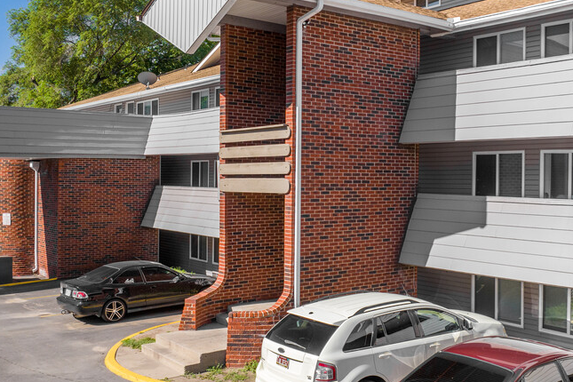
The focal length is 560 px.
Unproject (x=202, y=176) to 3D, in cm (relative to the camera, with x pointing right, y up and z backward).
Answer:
(-305, 55, -2142)

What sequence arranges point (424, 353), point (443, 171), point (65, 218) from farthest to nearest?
point (65, 218) → point (443, 171) → point (424, 353)

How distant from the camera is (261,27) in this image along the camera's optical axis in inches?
530

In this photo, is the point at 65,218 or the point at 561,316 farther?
the point at 65,218

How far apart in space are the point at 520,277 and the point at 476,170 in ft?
10.2

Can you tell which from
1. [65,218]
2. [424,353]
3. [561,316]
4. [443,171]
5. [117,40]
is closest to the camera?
[424,353]

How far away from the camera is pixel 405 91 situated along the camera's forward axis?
12710mm

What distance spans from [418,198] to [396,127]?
1.75 m

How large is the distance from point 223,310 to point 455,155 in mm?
6523

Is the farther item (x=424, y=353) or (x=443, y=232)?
(x=443, y=232)

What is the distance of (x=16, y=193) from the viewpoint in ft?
76.8

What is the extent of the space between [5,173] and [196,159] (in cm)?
786

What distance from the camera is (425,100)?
12380 mm

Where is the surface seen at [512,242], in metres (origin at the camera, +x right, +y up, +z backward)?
(4.49, -1.02, -10.80)

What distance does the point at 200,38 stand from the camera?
11.2 m

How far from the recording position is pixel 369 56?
12.1m

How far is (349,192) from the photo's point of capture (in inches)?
469

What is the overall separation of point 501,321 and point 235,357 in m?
5.80

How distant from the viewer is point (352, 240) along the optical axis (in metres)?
12.0

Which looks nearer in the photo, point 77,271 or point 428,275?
point 428,275

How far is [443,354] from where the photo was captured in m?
7.33

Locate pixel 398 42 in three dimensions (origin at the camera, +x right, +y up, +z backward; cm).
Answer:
(254, 338, -1253)

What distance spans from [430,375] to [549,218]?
16.9 ft
